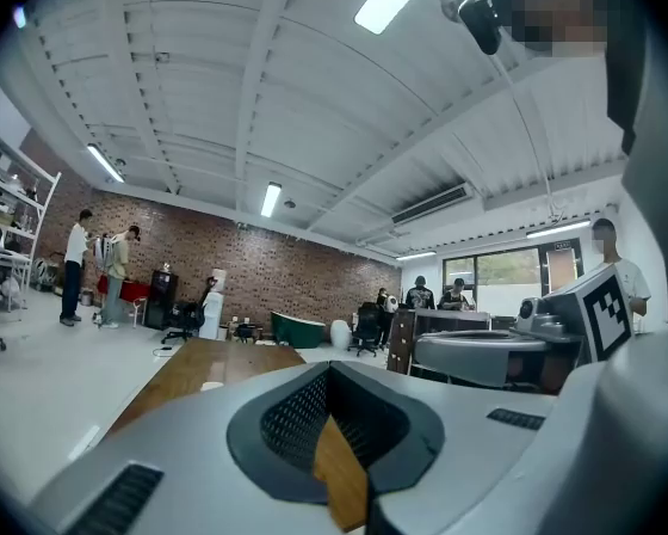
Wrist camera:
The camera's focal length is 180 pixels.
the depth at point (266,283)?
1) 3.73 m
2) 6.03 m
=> 1) 3.73 m
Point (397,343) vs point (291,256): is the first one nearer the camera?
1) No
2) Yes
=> 2) Yes
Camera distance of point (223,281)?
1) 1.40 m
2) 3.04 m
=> 2) 3.04 m
